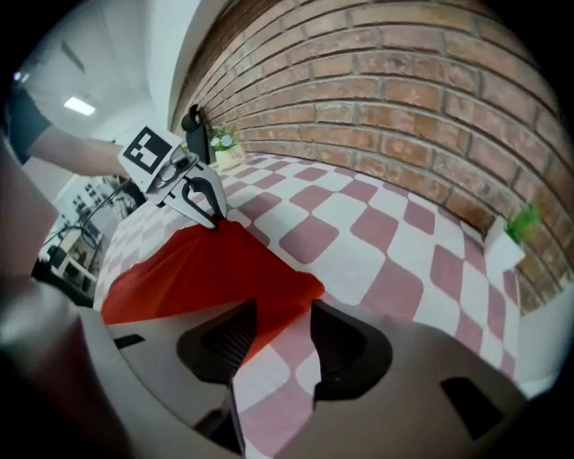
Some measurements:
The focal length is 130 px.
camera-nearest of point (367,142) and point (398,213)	Point (398,213).
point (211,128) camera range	0.783 meters.
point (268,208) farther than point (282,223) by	0.036 meters.
